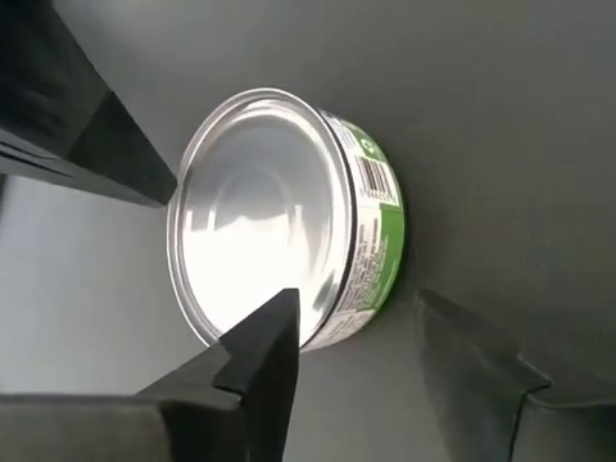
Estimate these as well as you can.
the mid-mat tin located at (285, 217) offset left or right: 0.022 meters left.
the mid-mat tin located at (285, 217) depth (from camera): 0.122 meters.
